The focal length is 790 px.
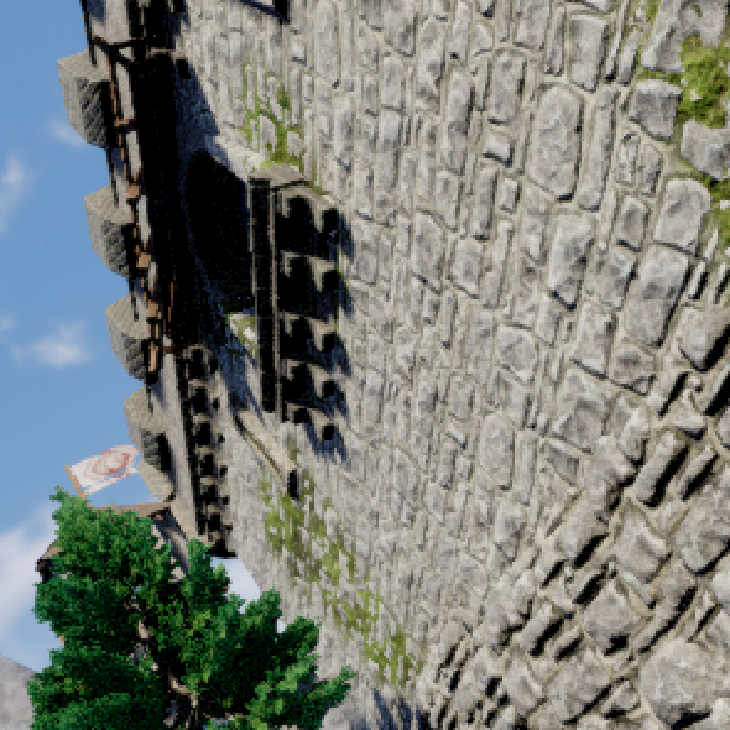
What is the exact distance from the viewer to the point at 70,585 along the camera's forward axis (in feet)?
37.9

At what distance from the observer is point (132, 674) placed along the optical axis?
35.4 ft

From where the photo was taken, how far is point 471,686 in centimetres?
1012

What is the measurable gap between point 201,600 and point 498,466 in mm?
5469

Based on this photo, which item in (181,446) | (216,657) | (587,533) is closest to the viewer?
(587,533)

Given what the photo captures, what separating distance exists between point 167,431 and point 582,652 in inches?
552

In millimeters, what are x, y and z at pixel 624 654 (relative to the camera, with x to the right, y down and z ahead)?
(2292, 2612, 7429)

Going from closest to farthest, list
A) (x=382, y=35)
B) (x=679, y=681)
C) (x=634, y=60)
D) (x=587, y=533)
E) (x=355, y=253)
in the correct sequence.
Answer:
1. (x=634, y=60)
2. (x=679, y=681)
3. (x=587, y=533)
4. (x=382, y=35)
5. (x=355, y=253)

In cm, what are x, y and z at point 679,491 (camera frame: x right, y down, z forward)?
(243, 100, 653)

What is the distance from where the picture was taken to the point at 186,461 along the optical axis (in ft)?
62.8

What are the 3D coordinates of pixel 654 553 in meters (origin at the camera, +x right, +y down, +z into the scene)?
(2.38, 1.58, 6.92)

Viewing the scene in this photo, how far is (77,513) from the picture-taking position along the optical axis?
46.6 ft

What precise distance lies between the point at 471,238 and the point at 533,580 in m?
3.64

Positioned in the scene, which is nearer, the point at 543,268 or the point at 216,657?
the point at 543,268

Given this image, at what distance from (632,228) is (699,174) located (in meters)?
0.72

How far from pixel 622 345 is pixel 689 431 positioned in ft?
3.06

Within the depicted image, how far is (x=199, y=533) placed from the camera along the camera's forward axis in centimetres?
2041

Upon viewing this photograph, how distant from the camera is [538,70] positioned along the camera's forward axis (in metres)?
6.64

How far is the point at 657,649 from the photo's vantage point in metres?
7.06

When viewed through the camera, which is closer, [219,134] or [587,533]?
[587,533]

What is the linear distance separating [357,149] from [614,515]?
485 cm

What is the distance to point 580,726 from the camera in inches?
320

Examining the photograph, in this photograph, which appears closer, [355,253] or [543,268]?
[543,268]
